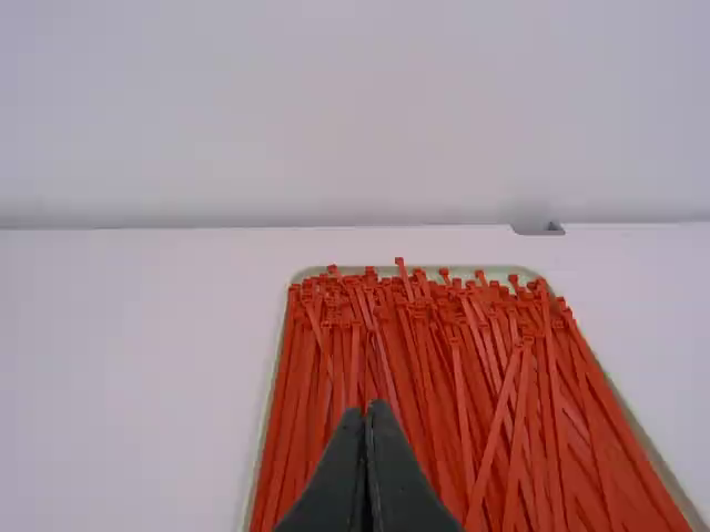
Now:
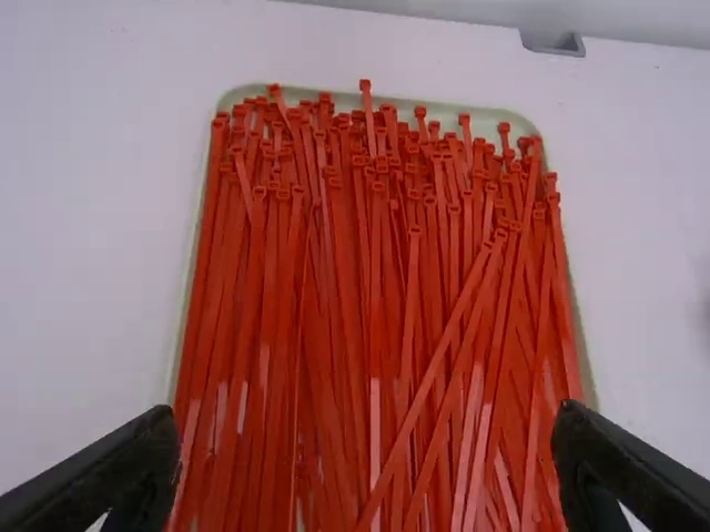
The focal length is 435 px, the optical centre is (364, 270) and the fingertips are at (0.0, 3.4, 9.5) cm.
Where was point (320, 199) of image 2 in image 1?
[374, 327]
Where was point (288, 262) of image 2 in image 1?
[352, 370]
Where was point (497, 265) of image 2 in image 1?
[531, 361]
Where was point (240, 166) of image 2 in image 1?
[310, 312]
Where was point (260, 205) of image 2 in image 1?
[327, 334]
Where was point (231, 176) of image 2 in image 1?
[303, 320]
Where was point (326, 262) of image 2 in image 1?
[383, 368]
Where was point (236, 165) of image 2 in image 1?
[307, 311]
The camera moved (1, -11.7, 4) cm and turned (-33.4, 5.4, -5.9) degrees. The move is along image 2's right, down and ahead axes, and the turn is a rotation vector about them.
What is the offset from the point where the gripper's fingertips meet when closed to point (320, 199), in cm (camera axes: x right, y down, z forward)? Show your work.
Match in image 1: (374, 327)
Lens distortion: small
Without the rotation = (374, 327) rotated by (33.4, -5.4, 5.9) degrees = (339, 57)
Disparity in y = 57 - 199 = -142 px
Pixels from centre = 57 - 270 = -213 px
Depth = (focal length * move down - pixels from centre * move ahead) / disparity = (435 * (-11.7) - (-213) * 4) / (-142) = (-5089.5 - (-852)) / (-142) = -4237.5 / (-142) = 29.8 cm
Right of the camera = (x - centre x) * depth / focal length = (320 - 364) * 29.8 / 435 = -3.0 cm
Down from the camera = (y - centre y) * depth / focal length = (199 - 270) * 29.8 / 435 = -4.9 cm
Offset = (right, down, depth) - fingertips = (-3.0, -4.9, 29.8) - (0.0, 3.4, 9.5) = (-3.0, -8.3, 20.3) cm
Would closing now pinch that exact spot? no
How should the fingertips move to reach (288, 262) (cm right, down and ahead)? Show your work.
Match in image 1: (352, 370)
Lens distortion: small
Without the rotation = (352, 370) rotated by (33.4, -5.4, 5.9) degrees = (311, 104)
Disparity in y = 104 - 262 = -158 px
Pixels from centre = 104 - 270 = -166 px
Depth = (focal length * move down - pixels from centre * move ahead) / disparity = (435 * (-11.7) - (-166) * 4) / (-158) = (-5089.5 - (-664)) / (-158) = -4425.5 / (-158) = 28.0 cm
Right of the camera = (x - centre x) * depth / focal length = (288 - 364) * 28.0 / 435 = -4.9 cm
Down from the camera = (y - centre y) * depth / focal length = (262 - 270) * 28.0 / 435 = -0.5 cm
Offset = (right, down, depth) - fingertips = (-4.9, -0.5, 28.0) - (0.0, 3.4, 9.5) = (-4.9, -3.9, 18.5) cm
Would closing now pinch that exact spot? no
